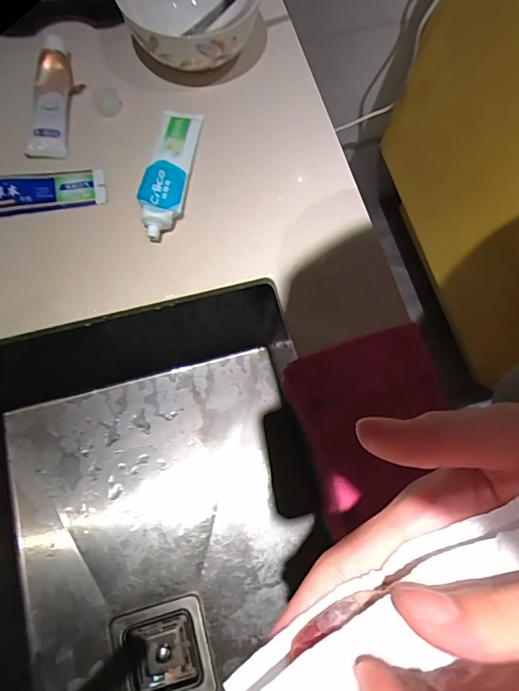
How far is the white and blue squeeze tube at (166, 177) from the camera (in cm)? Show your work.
Opposite edges: (179, 114), (151, 241)
Physical size ≈ 13.5 cm
Apparent size = √((179 − 151)² + (241 − 114)²) = 130 px
Focal length ≈ 470 px
Depth = focal length × physical size ÷ apparent size = 470 × 13.5 ÷ 130 = 48.8 cm
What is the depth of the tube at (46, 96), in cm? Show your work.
Opposite edges: (57, 36), (45, 158)
Physical size ≈ 13.6 cm
Apparent size = √((57 − 45)² + (158 − 36)²) = 123 px
Depth = focal length × physical size ÷ apparent size = 470 × 13.6 ÷ 123 = 52.0 cm
